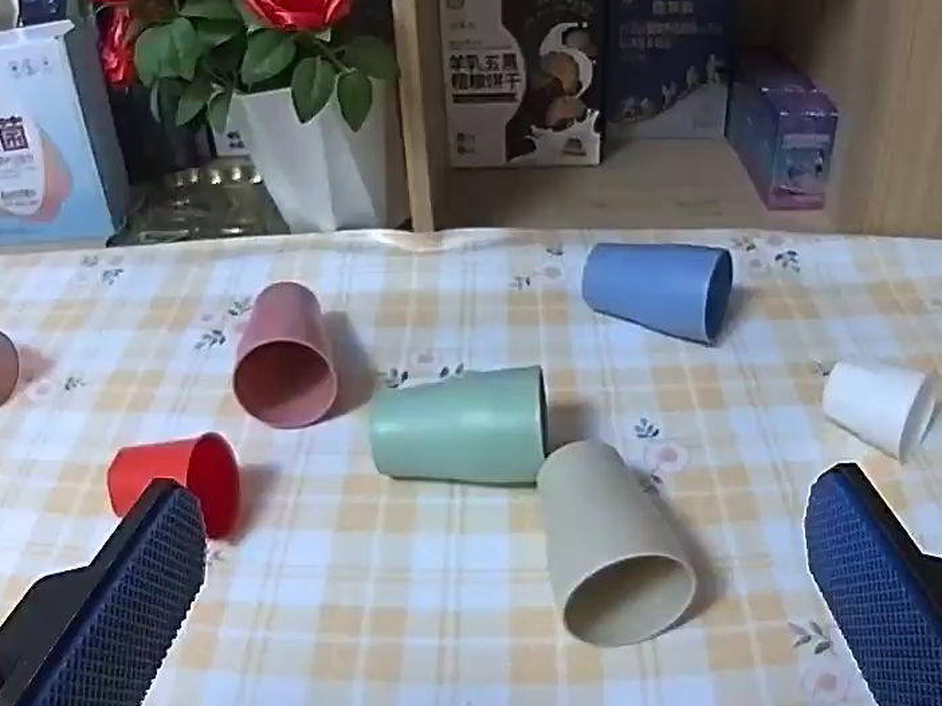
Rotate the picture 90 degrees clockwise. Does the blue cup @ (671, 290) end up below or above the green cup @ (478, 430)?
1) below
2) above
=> 1
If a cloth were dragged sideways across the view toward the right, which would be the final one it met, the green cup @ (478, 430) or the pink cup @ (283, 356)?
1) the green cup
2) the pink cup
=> 1
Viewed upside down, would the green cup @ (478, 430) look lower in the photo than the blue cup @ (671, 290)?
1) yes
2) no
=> 2
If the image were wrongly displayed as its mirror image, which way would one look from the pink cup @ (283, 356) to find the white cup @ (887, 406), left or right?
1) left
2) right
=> 1
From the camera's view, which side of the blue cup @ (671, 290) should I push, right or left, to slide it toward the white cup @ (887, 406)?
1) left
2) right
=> 1
